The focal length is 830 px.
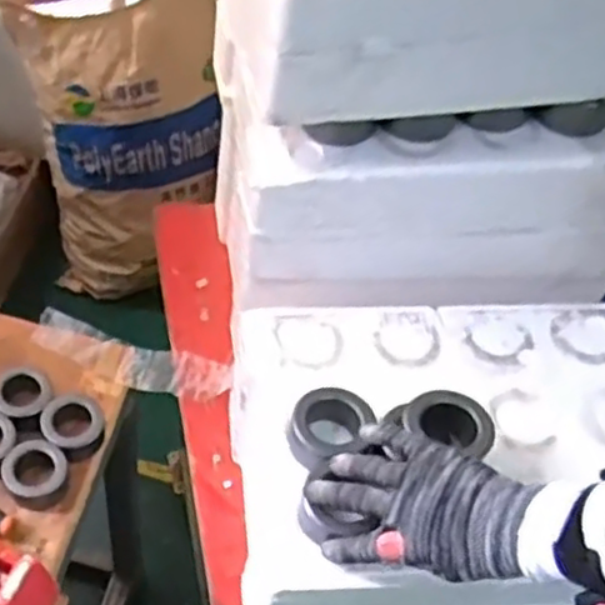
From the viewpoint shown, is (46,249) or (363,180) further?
(46,249)

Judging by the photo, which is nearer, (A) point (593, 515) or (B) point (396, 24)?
(A) point (593, 515)

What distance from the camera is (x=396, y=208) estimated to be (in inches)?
31.28

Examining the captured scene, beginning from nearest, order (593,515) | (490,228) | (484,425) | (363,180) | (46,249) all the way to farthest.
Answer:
(593,515) → (484,425) → (363,180) → (490,228) → (46,249)

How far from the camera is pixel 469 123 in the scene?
813 millimetres

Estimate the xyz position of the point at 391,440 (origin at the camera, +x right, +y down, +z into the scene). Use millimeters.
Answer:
(63, 102, 609)

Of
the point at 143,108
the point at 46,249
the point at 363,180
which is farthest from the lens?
the point at 46,249

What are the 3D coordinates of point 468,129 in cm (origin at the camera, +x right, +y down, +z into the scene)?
(14.1, -14.7, 80.9)

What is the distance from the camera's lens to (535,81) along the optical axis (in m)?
0.767

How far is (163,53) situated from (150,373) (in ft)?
2.307

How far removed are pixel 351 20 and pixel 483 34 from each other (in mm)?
118

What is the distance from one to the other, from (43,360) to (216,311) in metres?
0.213

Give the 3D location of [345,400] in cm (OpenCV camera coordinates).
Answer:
(3.4, 8.4, 70.4)

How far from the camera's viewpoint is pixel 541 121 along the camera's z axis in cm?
82.4

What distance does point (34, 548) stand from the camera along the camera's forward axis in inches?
31.68

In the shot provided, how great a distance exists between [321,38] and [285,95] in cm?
5.4

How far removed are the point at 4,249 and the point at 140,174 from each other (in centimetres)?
34.5

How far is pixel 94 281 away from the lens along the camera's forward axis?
177.6cm

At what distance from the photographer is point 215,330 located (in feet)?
3.148

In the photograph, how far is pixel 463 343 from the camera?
80.3 centimetres

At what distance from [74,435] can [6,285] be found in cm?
93.6

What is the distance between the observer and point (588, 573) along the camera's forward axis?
502 mm

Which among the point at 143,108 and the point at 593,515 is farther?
the point at 143,108
